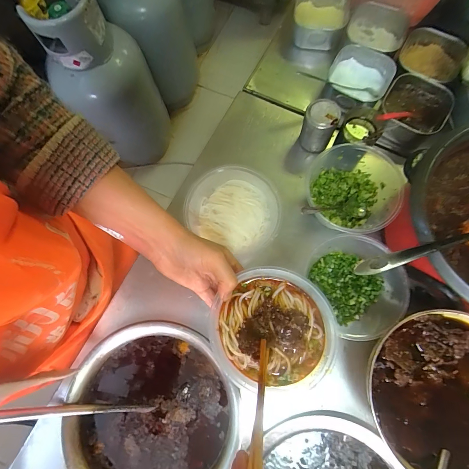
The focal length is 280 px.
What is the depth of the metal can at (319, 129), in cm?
48.9
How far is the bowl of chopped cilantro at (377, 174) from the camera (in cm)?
46.0
